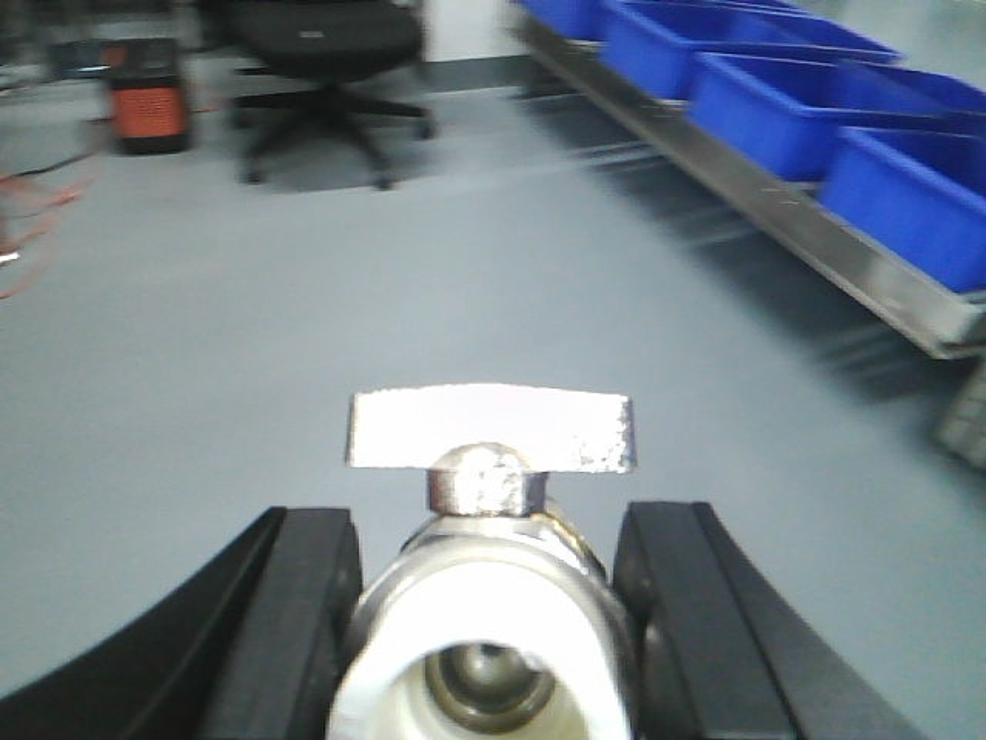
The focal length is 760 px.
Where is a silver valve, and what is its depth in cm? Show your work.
Location: (487, 440)
Endpoints: (348, 450), (633, 450)
Apparent size = 633 - 348 = 285 px
Real size ≈ 4.6 cm
Depth = focal length · real size / apparent size = 760 · 4.6 / 285 = 12.3 cm
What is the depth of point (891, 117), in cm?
162.7
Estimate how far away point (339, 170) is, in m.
2.31
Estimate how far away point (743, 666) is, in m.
0.08
